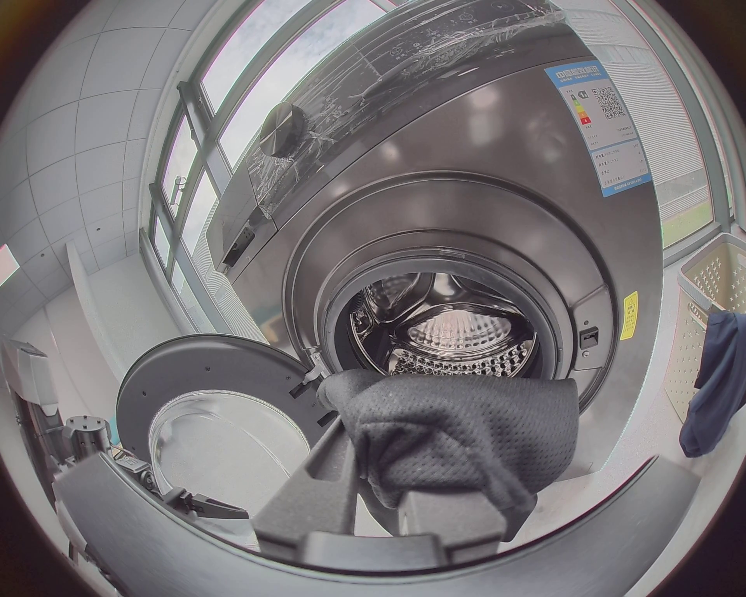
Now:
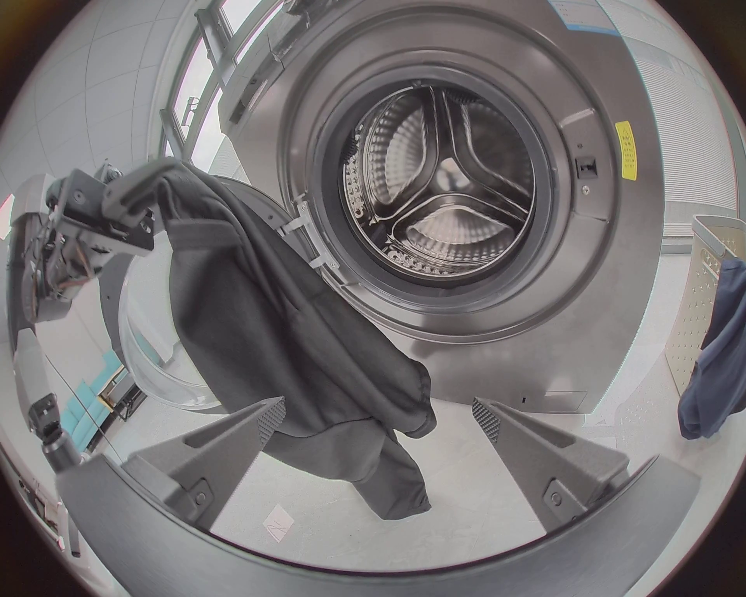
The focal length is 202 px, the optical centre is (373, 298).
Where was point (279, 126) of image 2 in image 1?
[282, 284]
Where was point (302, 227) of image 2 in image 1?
[319, 376]
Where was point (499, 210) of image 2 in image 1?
[497, 308]
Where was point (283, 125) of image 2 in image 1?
[286, 284]
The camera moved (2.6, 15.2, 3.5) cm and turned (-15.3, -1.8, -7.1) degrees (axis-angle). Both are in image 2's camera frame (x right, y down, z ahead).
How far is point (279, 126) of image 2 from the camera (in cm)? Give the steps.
Same point in image 1: (282, 284)
Lens distortion: too large to triangulate
Estimated depth ≈ 23.2 cm
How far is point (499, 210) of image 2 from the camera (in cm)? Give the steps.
Same point in image 1: (497, 308)
Lens distortion: too large to triangulate
Estimated depth ≈ 40.5 cm
